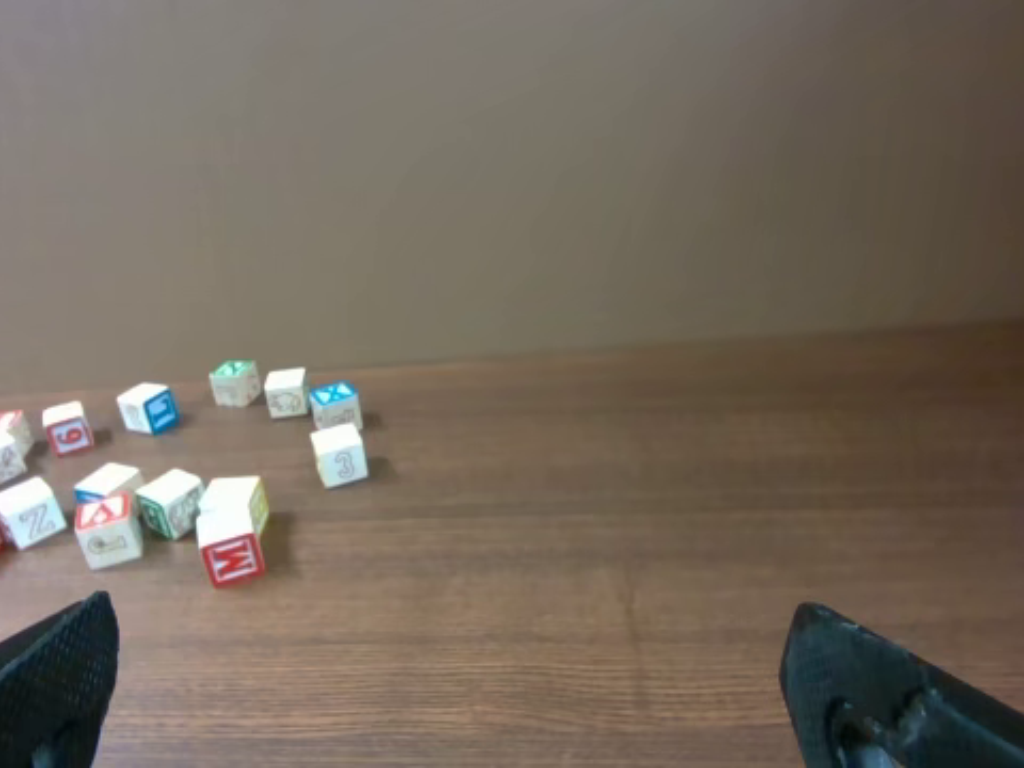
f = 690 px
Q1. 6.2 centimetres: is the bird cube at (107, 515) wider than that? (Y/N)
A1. N

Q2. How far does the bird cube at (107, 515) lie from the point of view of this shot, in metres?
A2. 0.408 metres

